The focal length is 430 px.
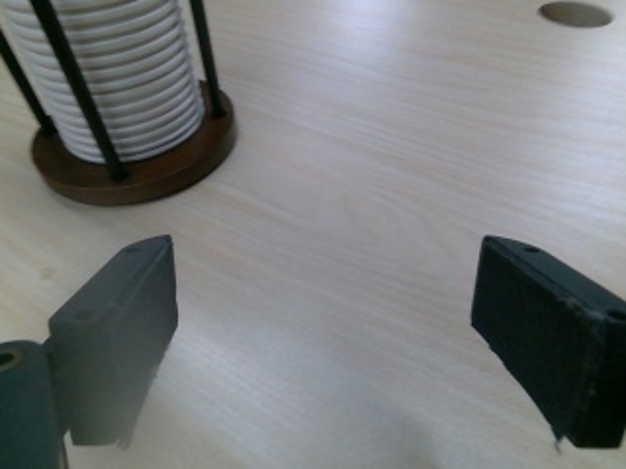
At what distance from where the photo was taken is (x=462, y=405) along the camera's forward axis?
13.7 cm

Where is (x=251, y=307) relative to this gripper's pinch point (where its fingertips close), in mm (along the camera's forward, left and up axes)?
(48, 25, -21)

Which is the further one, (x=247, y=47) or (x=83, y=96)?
(x=247, y=47)

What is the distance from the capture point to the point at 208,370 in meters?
0.144

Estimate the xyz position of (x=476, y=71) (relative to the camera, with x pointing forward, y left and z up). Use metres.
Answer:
(0.277, -0.104, 0.104)

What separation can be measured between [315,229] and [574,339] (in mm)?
123

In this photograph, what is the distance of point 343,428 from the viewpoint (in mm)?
132

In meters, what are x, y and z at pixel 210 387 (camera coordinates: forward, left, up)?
(0.140, 0.034, -0.051)

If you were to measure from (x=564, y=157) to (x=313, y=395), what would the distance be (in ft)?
0.570

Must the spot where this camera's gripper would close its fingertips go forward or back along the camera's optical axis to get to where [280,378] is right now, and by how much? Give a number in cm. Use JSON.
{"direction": "forward", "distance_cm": 2.9}

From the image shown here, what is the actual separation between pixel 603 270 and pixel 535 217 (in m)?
0.033

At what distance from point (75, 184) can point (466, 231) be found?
17.6cm

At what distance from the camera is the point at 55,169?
0.196 m

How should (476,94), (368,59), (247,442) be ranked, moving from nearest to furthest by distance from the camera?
1. (247,442)
2. (476,94)
3. (368,59)

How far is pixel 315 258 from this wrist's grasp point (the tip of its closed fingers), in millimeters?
63

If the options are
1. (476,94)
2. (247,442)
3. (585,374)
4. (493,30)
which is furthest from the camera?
(493,30)

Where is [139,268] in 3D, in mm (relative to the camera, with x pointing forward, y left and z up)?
(79, 33, -7)

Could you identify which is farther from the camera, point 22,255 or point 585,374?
point 22,255

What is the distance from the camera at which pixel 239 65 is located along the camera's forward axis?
286mm

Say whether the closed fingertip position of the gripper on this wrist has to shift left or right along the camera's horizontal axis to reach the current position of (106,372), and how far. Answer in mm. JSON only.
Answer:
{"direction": "left", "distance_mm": 34}

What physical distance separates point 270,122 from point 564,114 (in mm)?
164

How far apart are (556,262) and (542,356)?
1.9 centimetres

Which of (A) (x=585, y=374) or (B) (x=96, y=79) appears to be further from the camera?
(B) (x=96, y=79)

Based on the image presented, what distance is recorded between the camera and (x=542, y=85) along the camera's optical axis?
264 millimetres

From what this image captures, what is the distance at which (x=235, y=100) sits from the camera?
0.257 metres

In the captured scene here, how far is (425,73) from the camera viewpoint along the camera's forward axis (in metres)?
0.276

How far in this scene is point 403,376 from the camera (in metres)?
0.143
